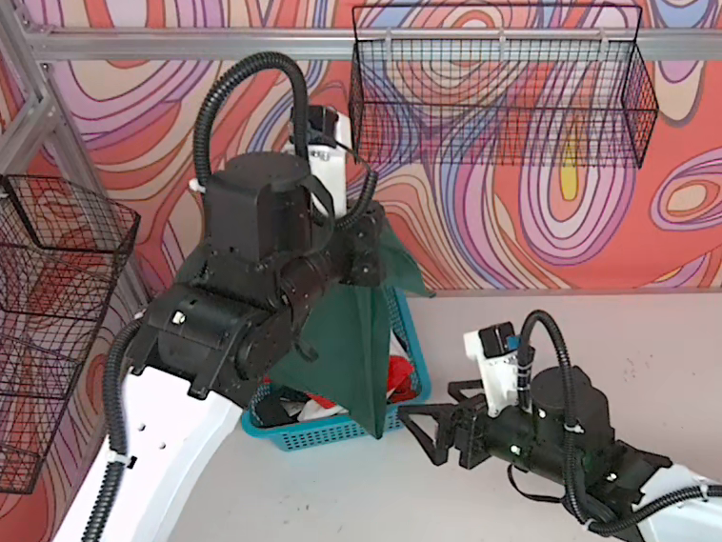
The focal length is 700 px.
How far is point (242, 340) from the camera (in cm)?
45.1
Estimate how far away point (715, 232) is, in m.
1.194
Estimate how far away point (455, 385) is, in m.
0.828
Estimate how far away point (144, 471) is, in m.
0.425
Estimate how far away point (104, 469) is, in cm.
42.6
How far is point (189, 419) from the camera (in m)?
0.434
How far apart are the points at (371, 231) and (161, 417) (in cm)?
23.1
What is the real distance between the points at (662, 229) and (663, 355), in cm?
22.0
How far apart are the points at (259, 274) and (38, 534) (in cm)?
73.3
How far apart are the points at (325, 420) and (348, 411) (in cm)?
4.0
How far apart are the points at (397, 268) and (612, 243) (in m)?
0.635
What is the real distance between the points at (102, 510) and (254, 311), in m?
0.150
